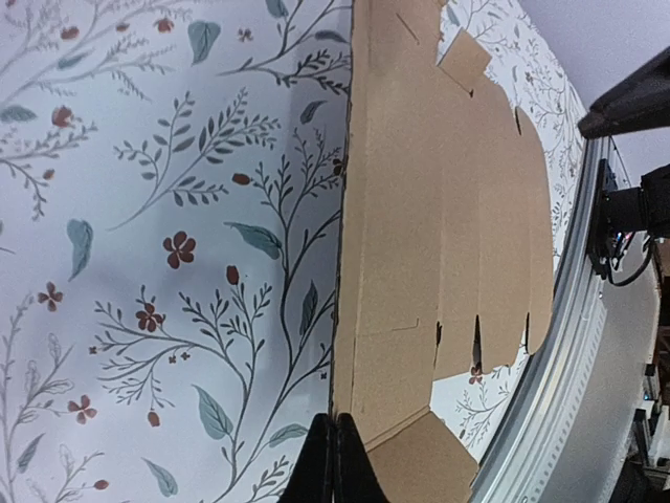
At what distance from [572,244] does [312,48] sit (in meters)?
0.35

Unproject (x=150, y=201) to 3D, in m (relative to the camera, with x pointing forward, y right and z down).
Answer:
(0.155, -0.087, -0.021)

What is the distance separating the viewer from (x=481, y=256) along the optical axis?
24.3 centimetres

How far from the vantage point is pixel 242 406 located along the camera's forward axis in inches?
6.54

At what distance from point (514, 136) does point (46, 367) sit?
1.259ft

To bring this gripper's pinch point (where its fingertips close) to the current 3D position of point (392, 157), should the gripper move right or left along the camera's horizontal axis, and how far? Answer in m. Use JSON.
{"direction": "right", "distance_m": 0.031}

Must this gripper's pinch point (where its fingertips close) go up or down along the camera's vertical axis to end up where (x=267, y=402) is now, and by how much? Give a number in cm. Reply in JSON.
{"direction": "down", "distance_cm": 3.0}

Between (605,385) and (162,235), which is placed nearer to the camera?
(162,235)

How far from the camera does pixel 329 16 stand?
0.22m

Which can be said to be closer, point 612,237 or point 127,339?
point 127,339

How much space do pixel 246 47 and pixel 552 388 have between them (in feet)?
1.35

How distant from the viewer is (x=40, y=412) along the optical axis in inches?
4.58

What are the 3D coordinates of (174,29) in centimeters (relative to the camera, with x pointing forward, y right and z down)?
(16.5, -9.0, -12.3)

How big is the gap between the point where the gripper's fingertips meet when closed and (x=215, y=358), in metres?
0.09

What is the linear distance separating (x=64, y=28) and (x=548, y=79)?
51.5cm

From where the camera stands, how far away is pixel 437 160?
0.702ft

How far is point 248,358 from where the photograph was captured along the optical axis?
17.1 centimetres

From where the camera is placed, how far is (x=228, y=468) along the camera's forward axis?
0.16 m

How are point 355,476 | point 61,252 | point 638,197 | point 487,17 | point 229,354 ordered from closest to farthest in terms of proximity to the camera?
point 355,476 → point 61,252 → point 229,354 → point 487,17 → point 638,197

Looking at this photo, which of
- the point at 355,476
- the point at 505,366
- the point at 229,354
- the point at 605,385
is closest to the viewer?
the point at 355,476

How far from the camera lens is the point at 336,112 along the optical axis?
21.1 cm

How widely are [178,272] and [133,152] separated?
64 millimetres

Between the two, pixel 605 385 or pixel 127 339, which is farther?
pixel 605 385

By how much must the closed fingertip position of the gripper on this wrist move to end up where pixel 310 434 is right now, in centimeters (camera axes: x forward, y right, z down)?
(-1.3, -0.6, -0.6)

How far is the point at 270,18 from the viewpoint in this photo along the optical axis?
0.20 meters

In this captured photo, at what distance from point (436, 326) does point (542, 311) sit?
0.18 m

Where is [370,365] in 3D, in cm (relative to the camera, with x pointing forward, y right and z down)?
(14.8, 1.6, 5.2)
